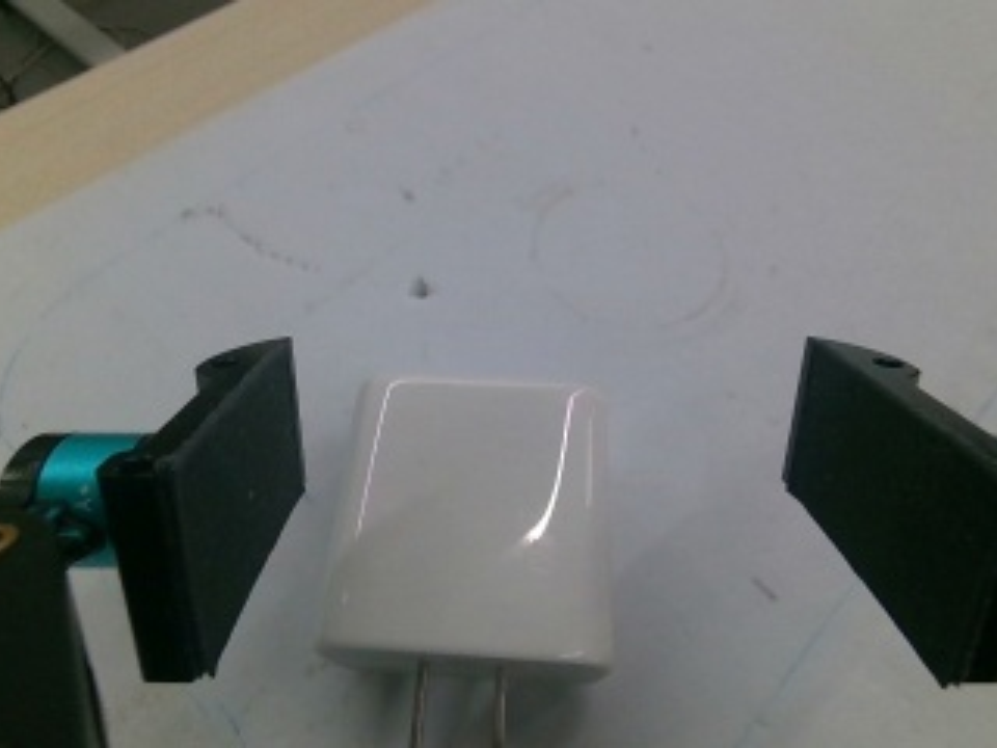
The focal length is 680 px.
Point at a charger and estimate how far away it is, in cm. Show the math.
Location: (468, 559)
Edge pixels: (465, 381), (465, 674)
Apparent span = 674 - 381 = 293 px
Actual span: about 4.9 cm
Distance = focal length * actual span / apparent span = 680 * 4.9 / 293 = 11.4 cm
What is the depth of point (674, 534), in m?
0.138
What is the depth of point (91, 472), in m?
0.077
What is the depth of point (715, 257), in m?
0.175
